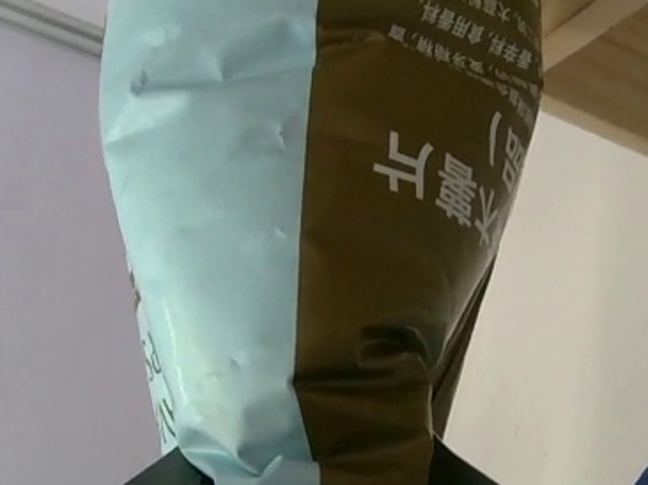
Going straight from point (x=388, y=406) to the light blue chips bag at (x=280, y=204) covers 3.0 cm.
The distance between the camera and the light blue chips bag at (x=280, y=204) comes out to 9.2 cm.
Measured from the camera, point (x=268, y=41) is 9.9 cm away.
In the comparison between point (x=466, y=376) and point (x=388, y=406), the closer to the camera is point (x=388, y=406).
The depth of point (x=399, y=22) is 10.1 cm.
